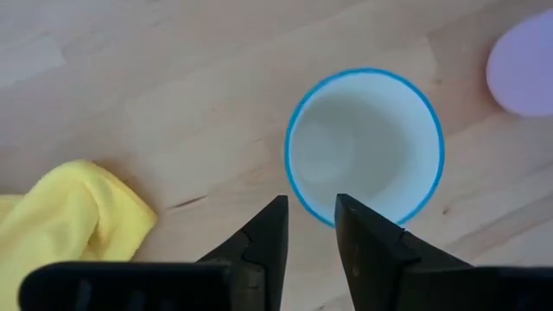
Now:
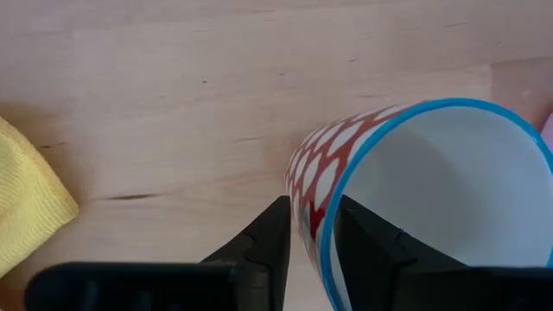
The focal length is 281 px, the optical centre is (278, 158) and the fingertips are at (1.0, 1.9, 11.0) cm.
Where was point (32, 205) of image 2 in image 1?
[128, 220]
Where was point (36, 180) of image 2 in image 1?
[127, 202]
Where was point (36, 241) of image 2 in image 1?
[137, 244]
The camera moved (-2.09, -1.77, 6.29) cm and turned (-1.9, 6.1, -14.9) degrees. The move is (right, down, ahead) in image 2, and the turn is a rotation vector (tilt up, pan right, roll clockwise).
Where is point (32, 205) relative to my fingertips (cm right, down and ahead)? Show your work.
Same point in image 1: (128, 220)
Lens distortion: small
Without the rotation = (128, 220) rotated by (1.9, -6.1, 14.9) degrees = (77, 167)
Shift in x = 77 - 32 = 45 px
Pixels from centre = 77 - 278 = -201 px
Depth = (focal length · move right - pixels from centre · move ahead) / shift = (281 · (-2.09) - (-201) · 6.29) / 45 = (-587.29 - (-1264.29)) / 45 = 677 / 45 = 15.0 cm
Right of the camera ≈ -13.4 cm
Down from the camera ≈ 2.6 cm
Offset = (right, down, depth) - fingertips = (-13.4, 2.6, 15.0) - (1.0, 1.9, 11.0) = (-14.4, 0.7, 4.0) cm
Between the fingers? no
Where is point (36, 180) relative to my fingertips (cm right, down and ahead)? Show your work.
Same point in image 1: (127, 202)
Lens distortion: small
Without the rotation = (127, 202) rotated by (1.9, -6.1, 14.9) degrees = (81, 148)
Shift in x = 81 - 36 = 45 px
Pixels from centre = 81 - 278 = -197 px
Depth = (focal length · move right - pixels from centre · move ahead) / shift = (281 · (-2.09) - (-197) · 6.29) / 45 = (-587.29 - (-1239.13)) / 45 = 651.84 / 45 = 14.5 cm
Right of the camera ≈ -12.7 cm
Down from the camera ≈ 1.2 cm
Offset = (right, down, depth) - fingertips = (-12.7, 1.2, 14.5) - (1.0, 1.9, 11.0) = (-13.7, -0.7, 3.5) cm
Between the fingers? no
